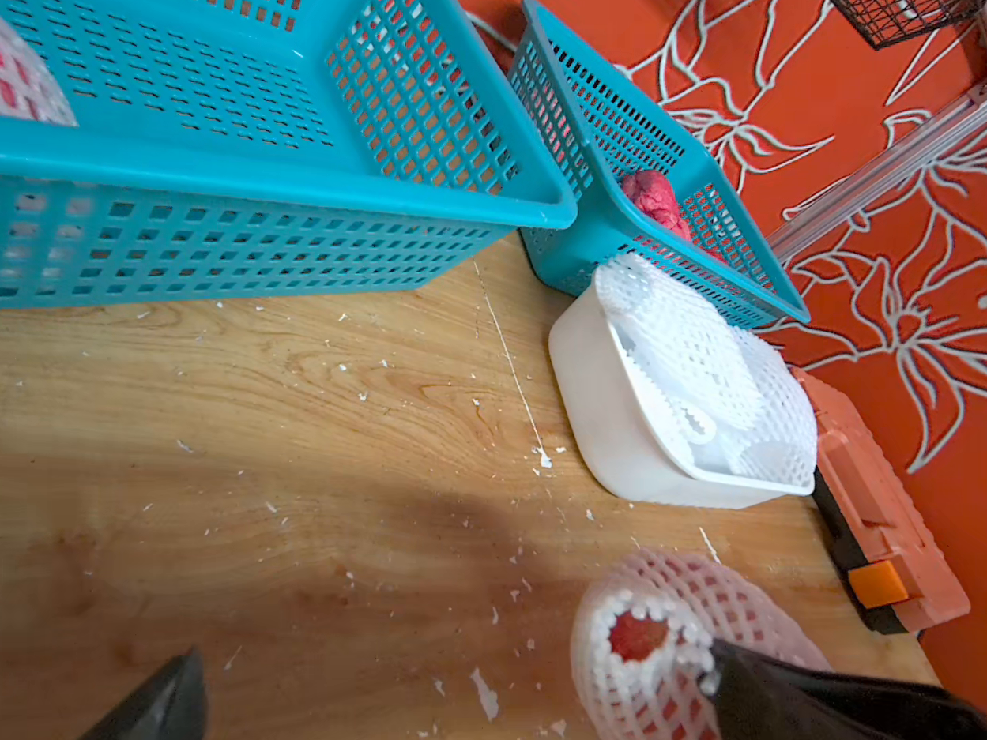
How should I move, left or right, to get my gripper in line with the blue basket near [301, 144]?
Answer:
I'd say left.
How far forward of the tool tip is the blue basket near [301, 144], along the tool axis, in inches?
Answer:
11.9 in along the approach axis.
For pointing straight at the blue basket near [301, 144], is the needed shift up or down in the camera frame?
Answer:
Shift up, then it points at the blue basket near [301, 144].
